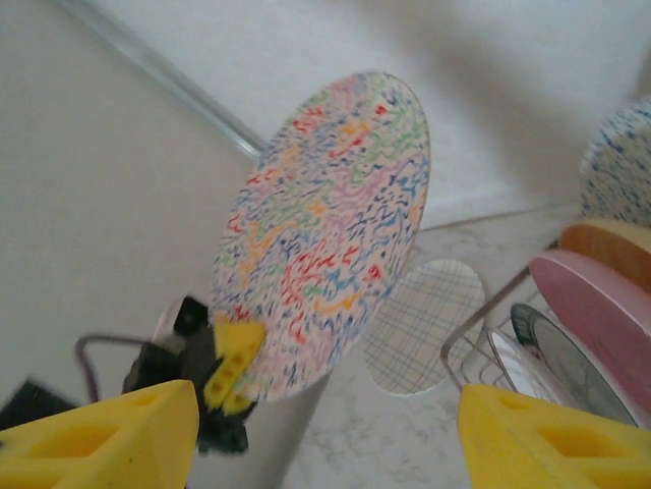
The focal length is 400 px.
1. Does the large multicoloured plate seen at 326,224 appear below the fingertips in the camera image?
no
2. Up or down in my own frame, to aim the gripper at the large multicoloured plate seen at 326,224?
down
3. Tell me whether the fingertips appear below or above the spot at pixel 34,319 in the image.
below
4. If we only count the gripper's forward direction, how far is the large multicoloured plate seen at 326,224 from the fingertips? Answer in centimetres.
19.2 centimetres
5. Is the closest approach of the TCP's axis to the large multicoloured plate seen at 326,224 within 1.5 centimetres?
no
